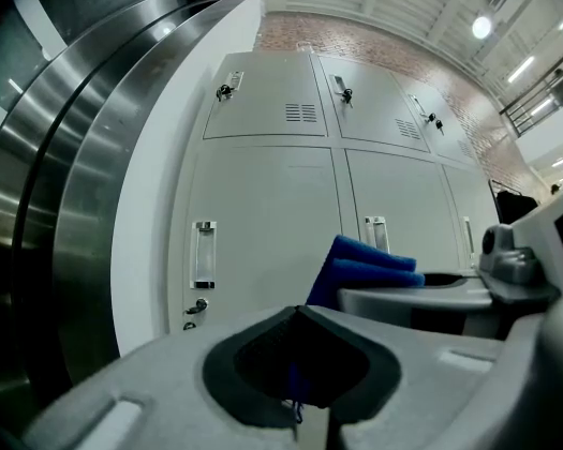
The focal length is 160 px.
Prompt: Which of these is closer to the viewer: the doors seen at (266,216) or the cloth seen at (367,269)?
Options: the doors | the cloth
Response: the cloth

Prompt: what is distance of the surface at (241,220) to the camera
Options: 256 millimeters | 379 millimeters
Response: 256 millimeters

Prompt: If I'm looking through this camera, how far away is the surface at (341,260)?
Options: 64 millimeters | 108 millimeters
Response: 108 millimeters

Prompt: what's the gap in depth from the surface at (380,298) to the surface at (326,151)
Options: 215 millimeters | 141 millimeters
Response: 215 millimeters

